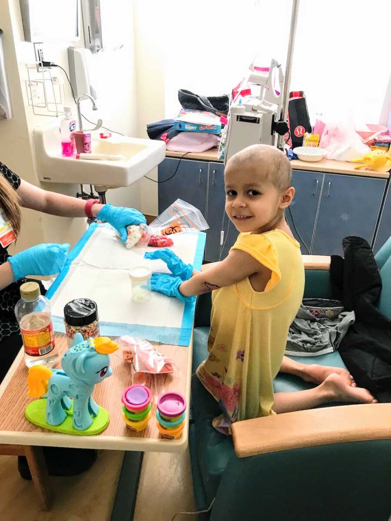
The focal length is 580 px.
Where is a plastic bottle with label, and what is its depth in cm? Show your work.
Pixel: (36, 326)
Opposite edges: (28, 283), (44, 365)
Apparent span = sqrt((44 - 28)**2 + (365 - 283)**2) = 84 px
True span ~ 18.8 cm
Depth = focal length * true span / apparent span = 580 * 18.8 / 84 = 129.8 cm
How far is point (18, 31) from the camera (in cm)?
200.6
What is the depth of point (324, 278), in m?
1.969
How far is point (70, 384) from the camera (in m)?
1.149
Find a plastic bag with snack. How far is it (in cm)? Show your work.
Pixel: (179, 219)
Opposite edges: (149, 224), (202, 215)
Apparent span = sqrt((202 - 149)**2 + (224 - 215)**2) = 54 px
True span ~ 17.6 cm
Depth = focal length * true span / apparent span = 580 * 17.6 / 54 = 189.0 cm
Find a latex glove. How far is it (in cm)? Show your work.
Pixel: (39, 260)
Opposite edges: (11, 267), (67, 253)
Apparent span = sqrt((67 - 11)**2 + (267 - 253)**2) = 58 px
True span ~ 15.3 cm
Depth = focal length * true span / apparent span = 580 * 15.3 / 58 = 153.0 cm
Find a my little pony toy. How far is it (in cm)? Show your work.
Pixel: (73, 380)
Opposite edges: (46, 420), (105, 337)
Apparent span = sqrt((105 - 46)**2 + (420 - 337)**2) = 102 px
True span ~ 20.4 cm
Depth = focal length * true span / apparent span = 580 * 20.4 / 102 = 116.0 cm
